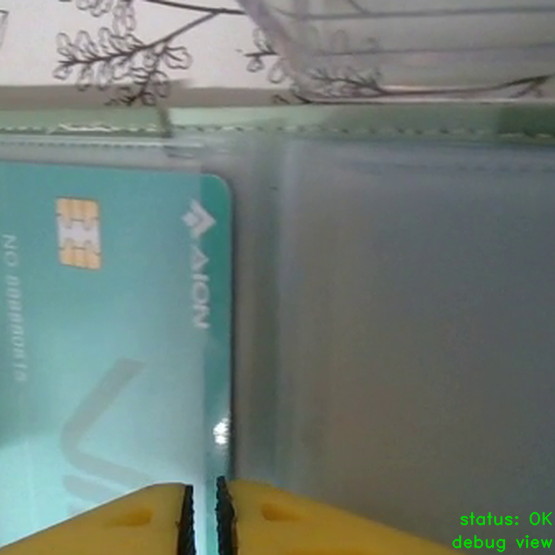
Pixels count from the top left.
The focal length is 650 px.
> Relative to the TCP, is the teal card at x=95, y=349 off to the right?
Nope
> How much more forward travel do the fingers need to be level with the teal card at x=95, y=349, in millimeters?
22
